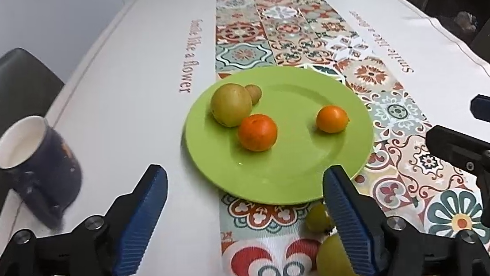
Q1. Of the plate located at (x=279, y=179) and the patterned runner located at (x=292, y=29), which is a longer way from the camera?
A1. the patterned runner

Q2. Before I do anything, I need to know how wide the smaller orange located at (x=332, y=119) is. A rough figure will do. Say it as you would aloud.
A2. four centimetres

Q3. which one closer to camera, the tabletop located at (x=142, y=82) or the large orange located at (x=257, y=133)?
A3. the large orange

